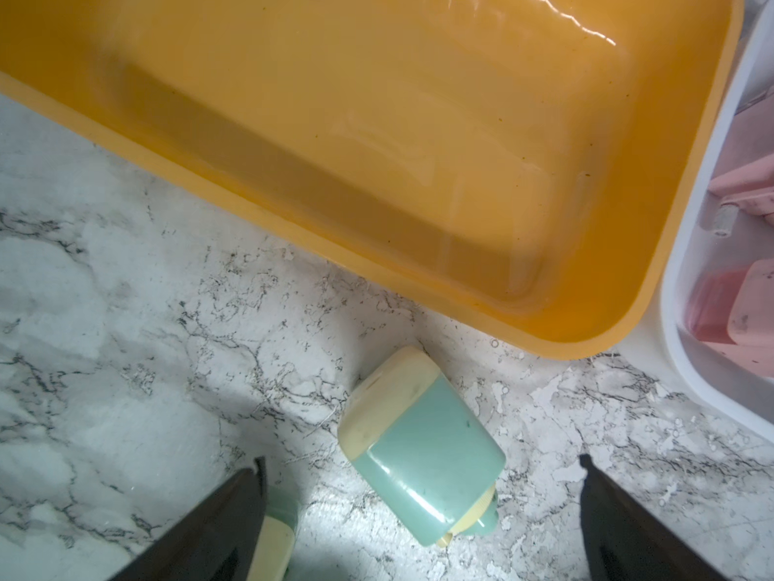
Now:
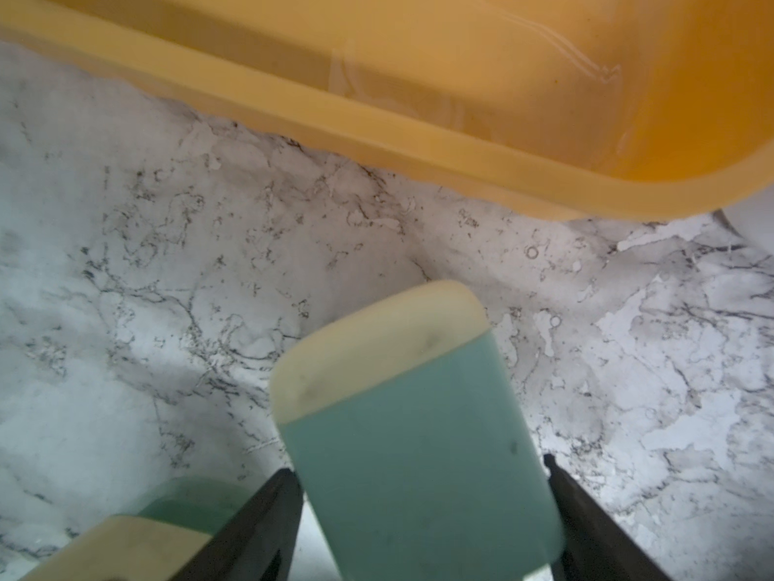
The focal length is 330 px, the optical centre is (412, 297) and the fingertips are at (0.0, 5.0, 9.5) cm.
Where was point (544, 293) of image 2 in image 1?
[500, 371]
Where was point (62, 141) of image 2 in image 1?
[177, 223]
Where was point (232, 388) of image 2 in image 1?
[279, 416]
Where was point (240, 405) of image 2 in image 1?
[284, 428]
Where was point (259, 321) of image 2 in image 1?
[306, 369]
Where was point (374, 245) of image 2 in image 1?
[393, 326]
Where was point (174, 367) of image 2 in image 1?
[238, 396]
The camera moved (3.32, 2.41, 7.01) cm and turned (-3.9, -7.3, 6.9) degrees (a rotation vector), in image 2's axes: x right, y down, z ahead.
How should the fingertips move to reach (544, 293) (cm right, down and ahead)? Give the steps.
In image 1: (500, 371)
Lens distortion: small, but non-square pixels can throw off triangulation
Depth by eye: about 14.6 cm
Right of the camera = (x - centre x) * depth / focal length = (544 - 412) * 14.6 / 330 = 5.8 cm
Down from the camera = (y - centre y) * depth / focal length = (293 - 297) * 14.6 / 330 = -0.2 cm
Offset = (right, down, depth) - fingertips = (5.8, -0.2, 14.6) - (0.0, 5.0, 9.5) = (5.8, -5.2, 5.1) cm
Between the fingers? no
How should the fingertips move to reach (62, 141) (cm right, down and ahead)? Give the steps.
In image 1: (177, 223)
Lens distortion: small
With the camera's turn undone = (177, 223) rotated by (3.9, 7.3, -6.9) degrees = (225, 231)
Disparity in x = 225 - 62 = 163 px
Pixels from centre = 225 - 412 = -187 px
Depth = (focal length * move right - pixels from centre * move ahead) / disparity = (330 * 3.32 - (-187) * 7.01) / 163 = (1095.6 - (-1310.87)) / 163 = 2406.47 / 163 = 14.8 cm
Right of the camera: about -15.8 cm
Down from the camera: about -6.6 cm
Offset = (right, down, depth) - fingertips = (-15.8, -6.6, 14.8) - (0.0, 5.0, 9.5) = (-15.8, -11.6, 5.3) cm
Between the fingers? no
